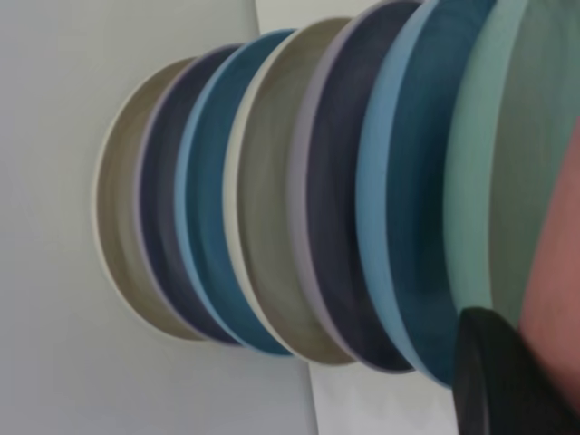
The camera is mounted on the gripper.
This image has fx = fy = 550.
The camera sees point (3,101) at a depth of 0.29 m.
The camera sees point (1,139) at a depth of 0.29 m.
